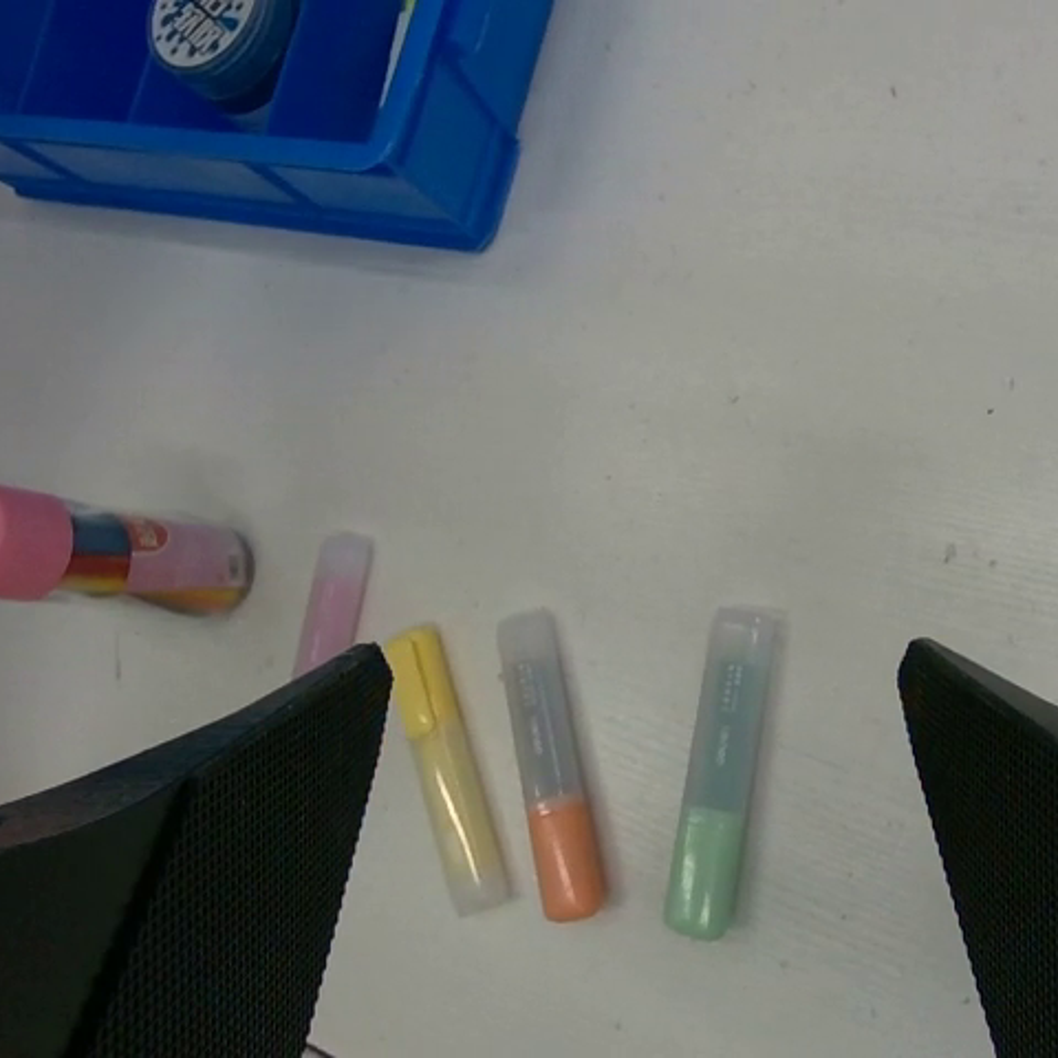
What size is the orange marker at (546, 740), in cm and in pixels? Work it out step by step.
Physical size ≈ 11.8 cm
Edges: (523, 613), (578, 917)
Size in pixels = sqrt((578 - 523)^2 + (917 - 613)^2) = 309 px
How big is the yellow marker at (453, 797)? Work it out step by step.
Physical size ≈ 11.6 cm
Edges: (407, 634), (485, 910)
Size in pixels = sqrt((485 - 407)^2 + (910 - 634)^2) = 287 px
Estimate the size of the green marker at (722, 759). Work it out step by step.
Physical size ≈ 11.9 cm
Edges: (695, 938), (746, 609)
Size in pixels = sqrt((746 - 695)^2 + (938 - 609)^2) = 333 px
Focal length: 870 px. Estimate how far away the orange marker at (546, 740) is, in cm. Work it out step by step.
Distance = focal length * physical size / size in pixels = 870 * 11.8 / 309 = 33.2 cm
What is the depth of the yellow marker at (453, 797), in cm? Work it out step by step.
Distance = focal length * physical size / size in pixels = 870 * 11.6 / 287 = 35.2 cm
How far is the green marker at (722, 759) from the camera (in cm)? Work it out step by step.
Distance = focal length * physical size / size in pixels = 870 * 11.9 / 333 = 31.1 cm
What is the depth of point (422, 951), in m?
0.36
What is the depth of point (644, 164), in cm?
37.6
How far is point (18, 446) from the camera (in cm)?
48.3
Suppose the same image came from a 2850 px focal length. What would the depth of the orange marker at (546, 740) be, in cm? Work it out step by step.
Distance = focal length * physical size / size in pixels = 2850 * 11.8 / 309 = 108.8 cm
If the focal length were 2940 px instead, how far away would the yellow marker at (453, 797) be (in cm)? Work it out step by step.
Distance = focal length * physical size / size in pixels = 2940 * 11.6 / 287 = 118.8 cm
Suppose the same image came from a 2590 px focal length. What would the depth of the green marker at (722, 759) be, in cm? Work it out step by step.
Distance = focal length * physical size / size in pixels = 2590 * 11.9 / 333 = 92.6 cm
